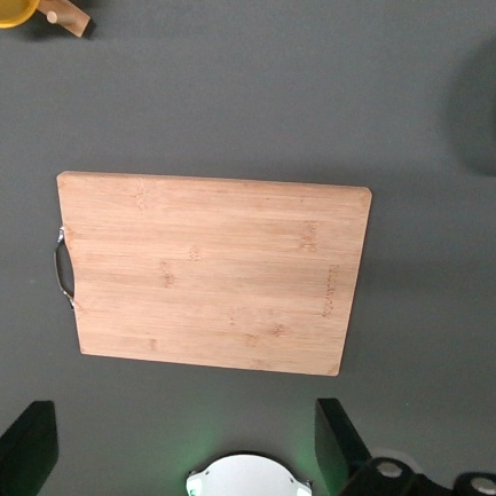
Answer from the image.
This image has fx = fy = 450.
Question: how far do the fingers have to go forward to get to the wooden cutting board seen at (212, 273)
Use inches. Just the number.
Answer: 13.5

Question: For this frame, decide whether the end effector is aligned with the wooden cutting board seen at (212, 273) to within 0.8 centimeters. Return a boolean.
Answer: false

